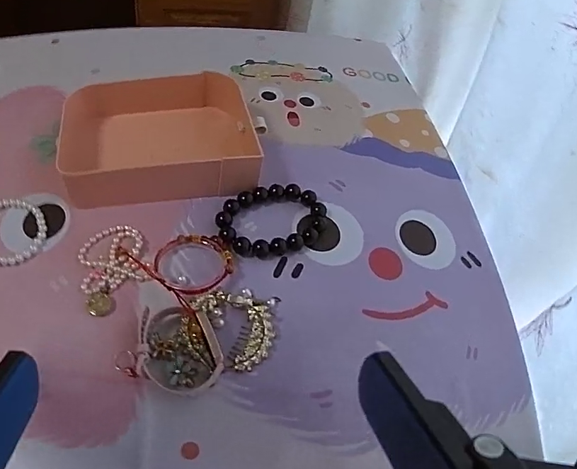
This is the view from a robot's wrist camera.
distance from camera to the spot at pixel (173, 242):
34.9 cm
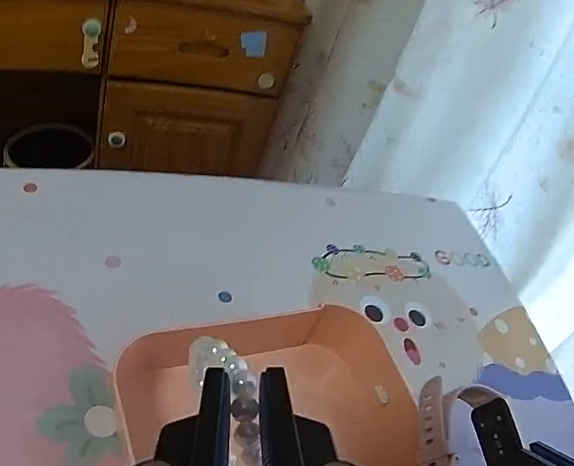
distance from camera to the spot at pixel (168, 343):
26.9 cm
